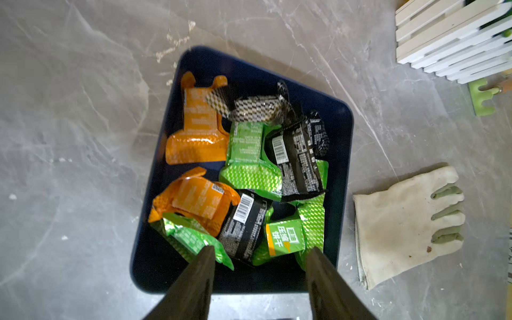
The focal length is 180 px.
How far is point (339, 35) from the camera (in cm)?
27.4
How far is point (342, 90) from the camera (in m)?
0.270
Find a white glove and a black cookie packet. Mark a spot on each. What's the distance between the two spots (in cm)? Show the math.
White glove: at (397, 228), depth ≈ 28.0 cm
Black cookie packet: at (240, 230), depth ≈ 19.1 cm
Difference across the image ≈ 24.0 cm
Depth difference = 28.0 - 19.1 = 8.9 cm
Straight-line distance = √(difference across the image² + depth difference²) = √(24.0² + 8.9²) = 25.6 cm
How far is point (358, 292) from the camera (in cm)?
26.0
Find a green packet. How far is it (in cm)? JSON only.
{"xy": [182, 230], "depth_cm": 15.0}
